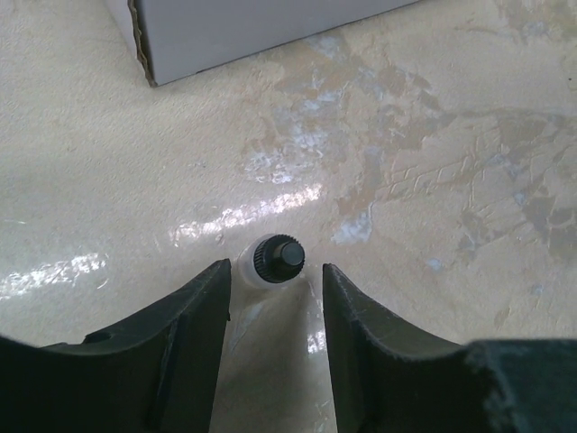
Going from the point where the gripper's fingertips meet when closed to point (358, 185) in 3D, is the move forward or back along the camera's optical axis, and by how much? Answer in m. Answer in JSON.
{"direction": "forward", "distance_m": 0.031}

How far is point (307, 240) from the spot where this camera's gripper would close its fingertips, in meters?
0.03

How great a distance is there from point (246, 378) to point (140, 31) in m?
0.14

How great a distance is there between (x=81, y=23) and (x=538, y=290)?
0.892 ft

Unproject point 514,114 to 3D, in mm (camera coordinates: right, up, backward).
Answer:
(140, 67, -222)

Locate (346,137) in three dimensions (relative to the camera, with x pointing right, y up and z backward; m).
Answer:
(0.027, 0.043, -0.183)

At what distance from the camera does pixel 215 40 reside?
0.15 metres

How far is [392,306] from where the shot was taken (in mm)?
171

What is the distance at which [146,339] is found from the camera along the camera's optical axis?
73 millimetres

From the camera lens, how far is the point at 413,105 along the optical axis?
200 mm

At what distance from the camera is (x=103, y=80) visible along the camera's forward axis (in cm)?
15.4

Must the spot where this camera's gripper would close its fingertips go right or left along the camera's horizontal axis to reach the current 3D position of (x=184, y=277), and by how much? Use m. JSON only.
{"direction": "left", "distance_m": 0.038}

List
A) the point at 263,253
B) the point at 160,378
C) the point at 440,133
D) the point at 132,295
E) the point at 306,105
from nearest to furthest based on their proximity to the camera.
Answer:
the point at 160,378, the point at 263,253, the point at 132,295, the point at 306,105, the point at 440,133

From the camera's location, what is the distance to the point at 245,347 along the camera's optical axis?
148 mm

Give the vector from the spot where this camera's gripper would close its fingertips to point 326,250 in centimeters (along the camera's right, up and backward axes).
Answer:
(2.4, 1.0, -1.9)

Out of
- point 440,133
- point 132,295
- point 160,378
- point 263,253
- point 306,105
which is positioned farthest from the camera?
point 440,133

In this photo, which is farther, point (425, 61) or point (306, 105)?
point (425, 61)

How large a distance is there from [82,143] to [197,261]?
2.72 inches

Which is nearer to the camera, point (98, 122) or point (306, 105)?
point (98, 122)

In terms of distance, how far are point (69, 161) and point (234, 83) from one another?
81 mm

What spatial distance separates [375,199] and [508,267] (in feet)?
0.29

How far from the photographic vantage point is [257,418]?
144 mm

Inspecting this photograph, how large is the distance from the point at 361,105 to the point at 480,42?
0.11m

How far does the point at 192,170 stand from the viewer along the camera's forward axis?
6.19 inches

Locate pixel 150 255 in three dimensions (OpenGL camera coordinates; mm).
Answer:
(-60, -15, -145)

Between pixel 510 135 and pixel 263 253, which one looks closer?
pixel 263 253

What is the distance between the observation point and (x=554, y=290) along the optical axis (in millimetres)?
202
